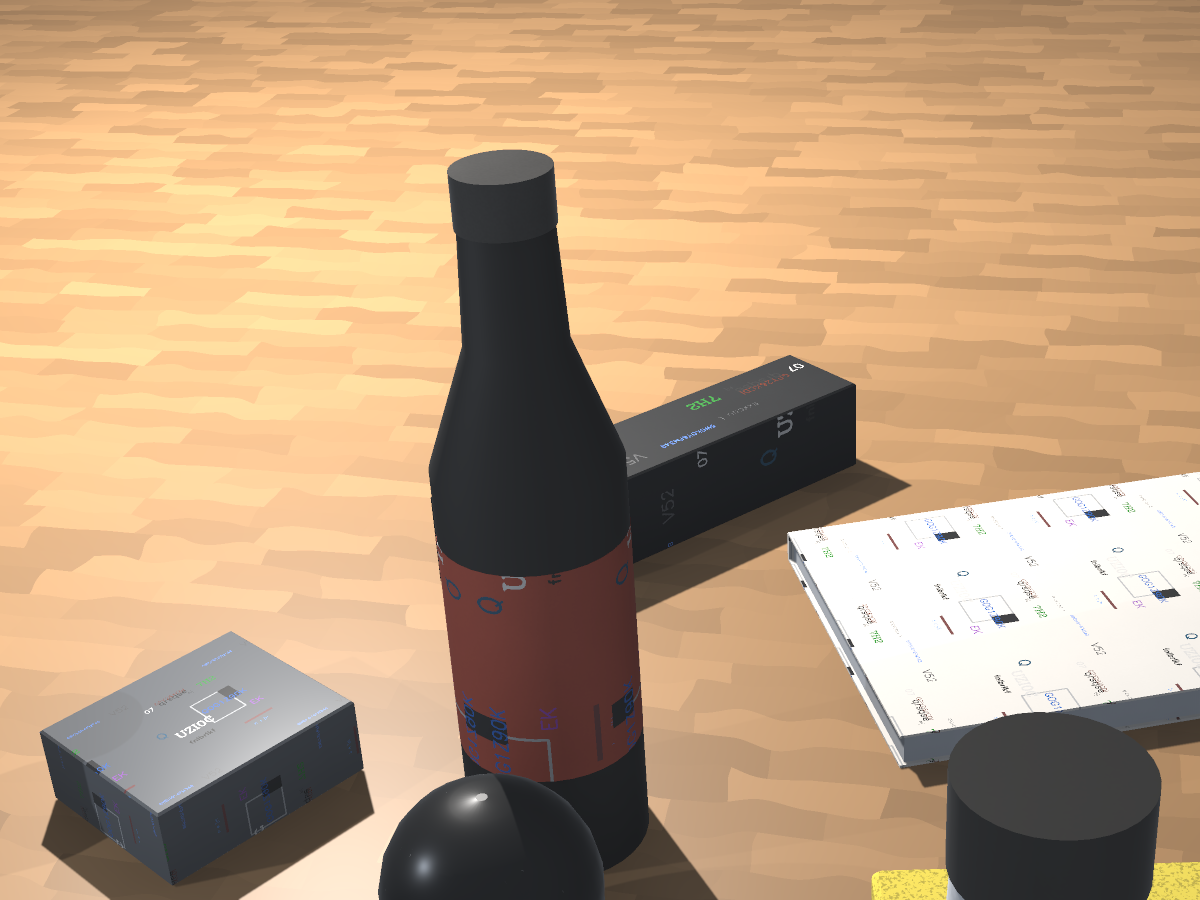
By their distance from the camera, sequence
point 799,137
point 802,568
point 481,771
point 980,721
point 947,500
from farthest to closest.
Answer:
point 799,137 → point 947,500 → point 802,568 → point 980,721 → point 481,771

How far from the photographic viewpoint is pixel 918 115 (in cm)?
127.8

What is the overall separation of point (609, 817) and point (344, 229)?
0.627m

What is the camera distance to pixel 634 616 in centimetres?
58.7

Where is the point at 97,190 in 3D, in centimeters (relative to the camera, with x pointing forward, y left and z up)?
(124.6, 33.4, 17.3)

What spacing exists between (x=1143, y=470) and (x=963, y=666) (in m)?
0.194

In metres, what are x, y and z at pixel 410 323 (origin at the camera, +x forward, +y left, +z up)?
(1.015, 0.103, 0.069)

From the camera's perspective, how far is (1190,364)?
2.987ft

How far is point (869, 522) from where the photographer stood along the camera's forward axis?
0.768m

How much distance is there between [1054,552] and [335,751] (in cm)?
29.2

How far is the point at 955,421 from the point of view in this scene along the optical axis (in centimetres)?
87.3

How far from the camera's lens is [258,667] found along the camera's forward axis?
0.672 m

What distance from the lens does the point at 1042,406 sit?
88.1 centimetres

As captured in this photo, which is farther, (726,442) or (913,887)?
(726,442)

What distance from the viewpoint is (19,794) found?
663 mm

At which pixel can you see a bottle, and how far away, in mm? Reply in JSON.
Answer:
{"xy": [535, 519], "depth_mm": 542}

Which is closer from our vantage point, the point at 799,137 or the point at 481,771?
the point at 481,771

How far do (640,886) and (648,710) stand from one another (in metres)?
0.096
